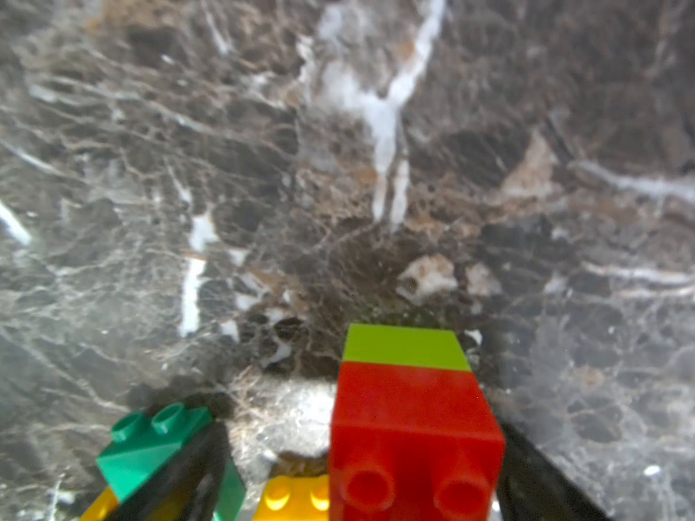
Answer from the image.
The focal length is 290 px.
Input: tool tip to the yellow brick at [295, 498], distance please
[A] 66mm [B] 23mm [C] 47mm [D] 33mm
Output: D
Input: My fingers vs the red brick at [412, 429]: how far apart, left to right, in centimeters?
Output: right by 1.0cm
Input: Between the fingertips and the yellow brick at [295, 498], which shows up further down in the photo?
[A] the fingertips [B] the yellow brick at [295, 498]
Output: B
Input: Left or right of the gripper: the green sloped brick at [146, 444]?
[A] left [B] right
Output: A
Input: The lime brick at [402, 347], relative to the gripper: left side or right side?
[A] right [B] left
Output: A
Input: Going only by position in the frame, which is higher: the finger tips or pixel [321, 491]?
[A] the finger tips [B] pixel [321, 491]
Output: A
